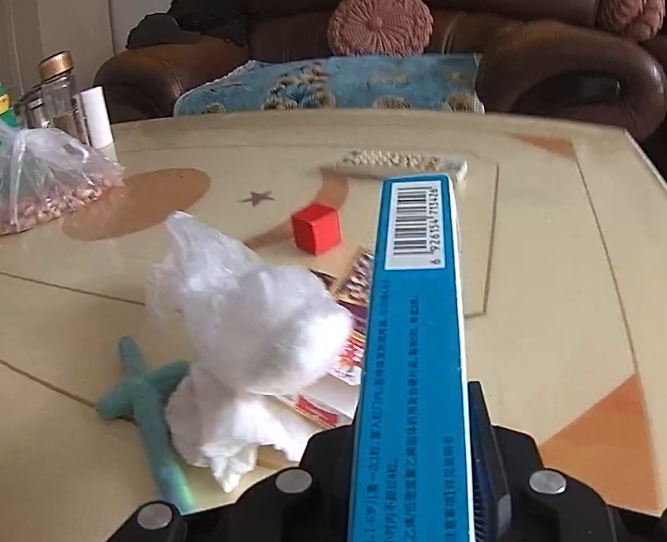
Where along the depth axis is the spot at x=65, y=329, counting from the camera? (in inches) Just the number.
12.9

Quick one: depth of the spot at x=424, y=307? (in inches) Just the number.
3.3

Find which of the spot at x=482, y=325 and the spot at x=320, y=141 lies farther from the camera.
spot at x=320, y=141

Depth order question: does the spot at x=406, y=296 come after the spot at x=63, y=528 going away from the camera? (yes/no)
No.

